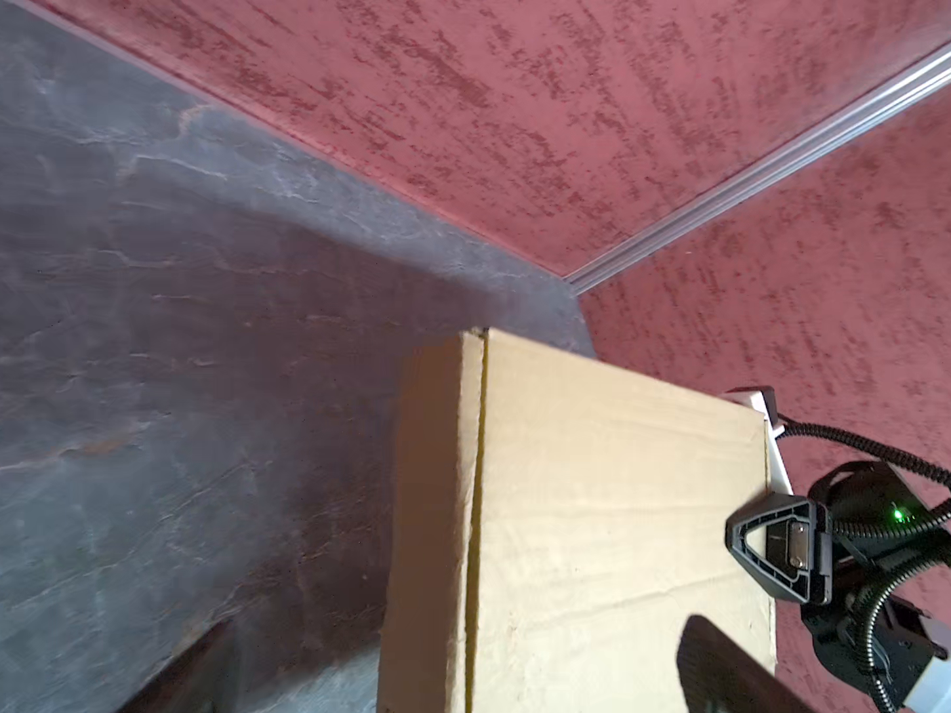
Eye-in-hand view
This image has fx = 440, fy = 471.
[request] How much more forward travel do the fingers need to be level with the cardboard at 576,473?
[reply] 3.5 in
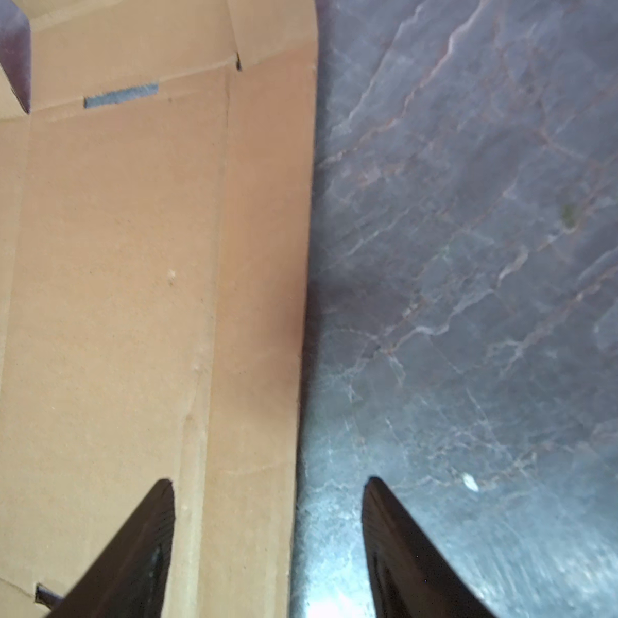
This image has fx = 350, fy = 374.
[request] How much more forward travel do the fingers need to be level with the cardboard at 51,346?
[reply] 4.6 in
